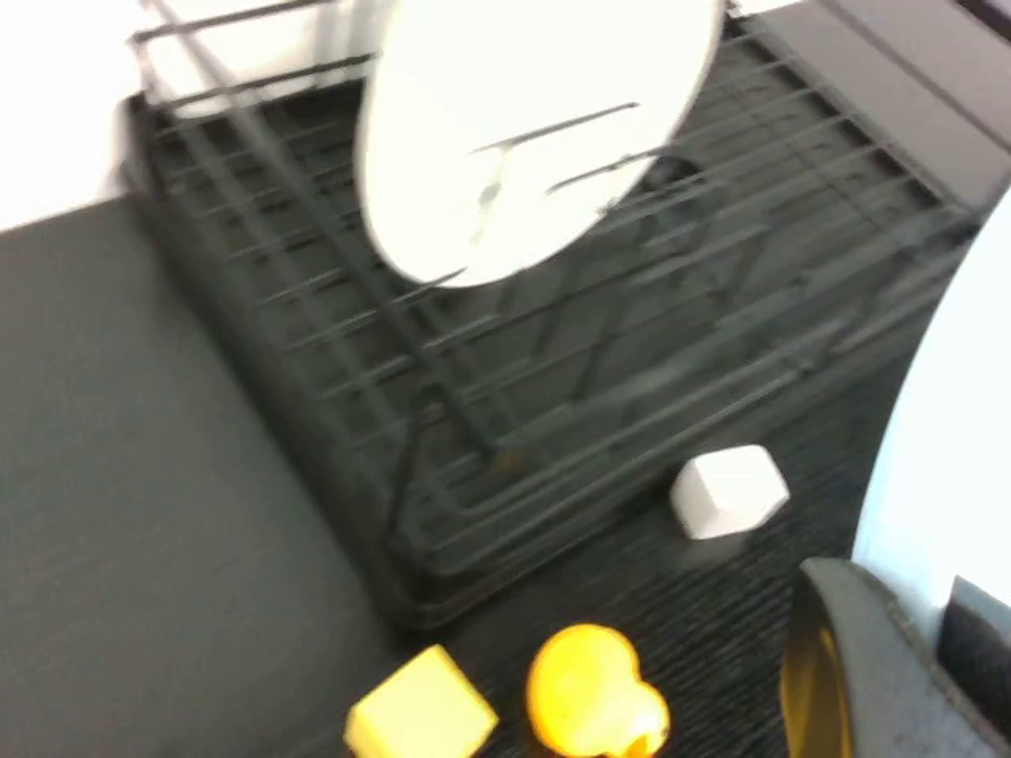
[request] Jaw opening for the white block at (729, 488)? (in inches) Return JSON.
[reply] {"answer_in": 2.0}
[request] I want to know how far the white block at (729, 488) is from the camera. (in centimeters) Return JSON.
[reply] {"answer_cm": 43.4}
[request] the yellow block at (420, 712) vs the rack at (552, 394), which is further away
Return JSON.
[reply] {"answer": "rack"}
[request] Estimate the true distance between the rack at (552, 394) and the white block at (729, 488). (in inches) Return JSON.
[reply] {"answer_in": 3.9}
